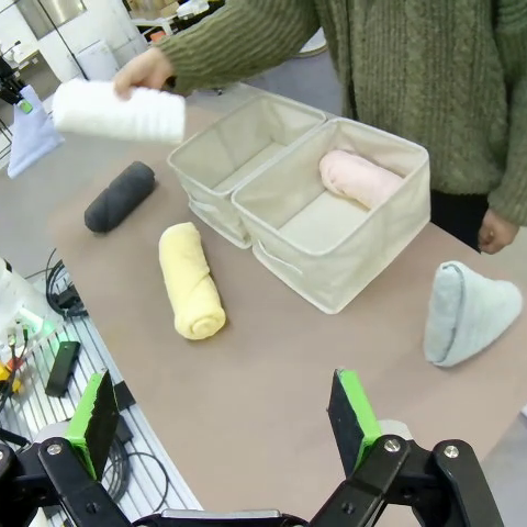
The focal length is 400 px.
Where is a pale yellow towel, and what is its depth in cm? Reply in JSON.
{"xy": [200, 317], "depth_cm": 62.6}
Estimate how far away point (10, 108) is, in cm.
352.8
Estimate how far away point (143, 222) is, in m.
0.933
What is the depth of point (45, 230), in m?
2.687
